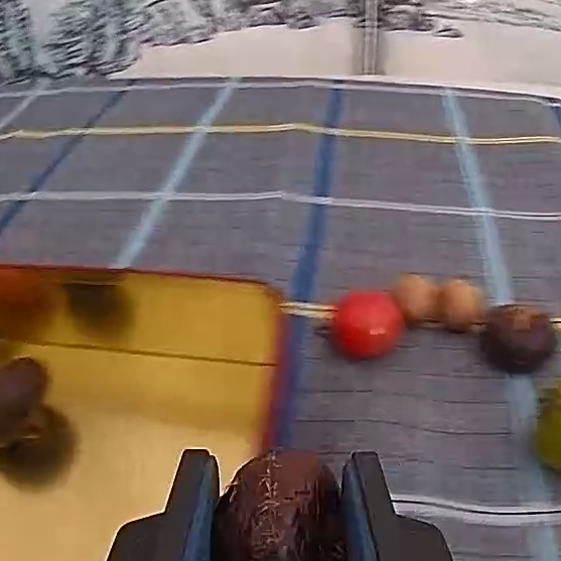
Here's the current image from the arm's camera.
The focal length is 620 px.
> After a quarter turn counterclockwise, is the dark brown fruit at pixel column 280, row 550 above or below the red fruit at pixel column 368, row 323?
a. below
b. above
a.
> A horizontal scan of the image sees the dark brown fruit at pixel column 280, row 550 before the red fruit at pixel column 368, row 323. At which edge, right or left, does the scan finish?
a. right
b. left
a.
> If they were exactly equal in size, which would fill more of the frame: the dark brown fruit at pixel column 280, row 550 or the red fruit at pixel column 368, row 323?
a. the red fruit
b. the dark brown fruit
b.
